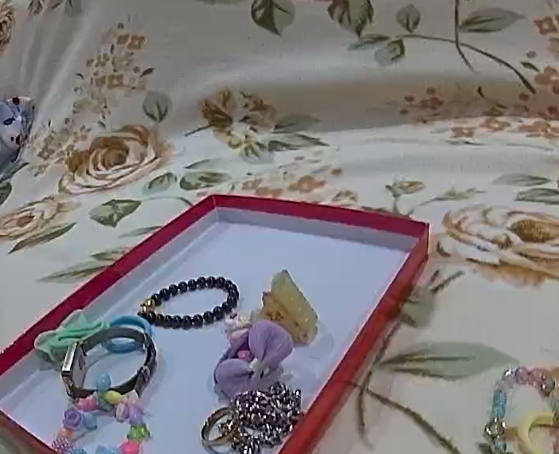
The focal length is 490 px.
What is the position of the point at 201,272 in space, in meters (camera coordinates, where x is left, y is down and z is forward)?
(0.063, 0.037, 0.398)

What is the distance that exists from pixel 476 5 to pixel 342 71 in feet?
0.636

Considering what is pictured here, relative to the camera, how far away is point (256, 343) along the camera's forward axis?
267 millimetres

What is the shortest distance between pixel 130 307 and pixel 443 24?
1.586 feet

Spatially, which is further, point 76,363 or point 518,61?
point 518,61

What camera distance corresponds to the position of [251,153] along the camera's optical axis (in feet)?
2.026

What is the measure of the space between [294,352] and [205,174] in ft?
1.173

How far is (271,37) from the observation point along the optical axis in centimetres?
61.2

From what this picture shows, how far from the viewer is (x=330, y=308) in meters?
0.331

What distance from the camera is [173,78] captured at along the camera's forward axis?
65.7 centimetres

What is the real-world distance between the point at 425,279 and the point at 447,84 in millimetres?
313

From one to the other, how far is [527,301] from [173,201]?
40.2cm

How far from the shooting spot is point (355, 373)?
27.1 cm

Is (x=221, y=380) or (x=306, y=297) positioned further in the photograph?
(x=306, y=297)

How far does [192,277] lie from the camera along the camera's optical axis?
1.294 feet

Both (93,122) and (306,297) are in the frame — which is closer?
(306,297)

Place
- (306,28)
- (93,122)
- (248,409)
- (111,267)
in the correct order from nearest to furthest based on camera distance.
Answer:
(248,409) < (111,267) < (306,28) < (93,122)

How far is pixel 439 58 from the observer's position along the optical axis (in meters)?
0.551

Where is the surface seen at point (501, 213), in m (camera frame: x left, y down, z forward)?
(-0.190, -0.019, 0.394)

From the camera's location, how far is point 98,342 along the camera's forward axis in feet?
1.027

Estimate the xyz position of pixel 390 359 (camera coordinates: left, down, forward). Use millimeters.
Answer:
(-67, 76, 278)

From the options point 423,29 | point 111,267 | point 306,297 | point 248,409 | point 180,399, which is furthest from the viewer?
point 423,29

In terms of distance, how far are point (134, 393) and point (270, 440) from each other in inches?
3.48
